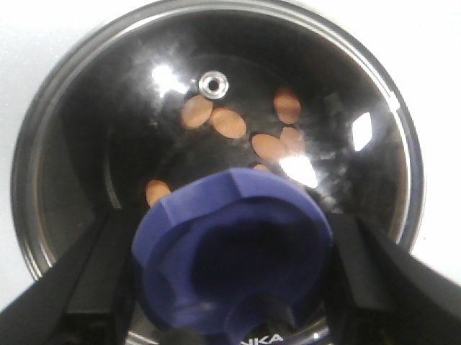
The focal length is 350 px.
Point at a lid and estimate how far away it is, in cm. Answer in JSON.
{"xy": [184, 91], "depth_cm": 22.8}
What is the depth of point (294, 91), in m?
0.228
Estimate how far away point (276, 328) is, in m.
0.103
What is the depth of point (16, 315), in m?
0.067
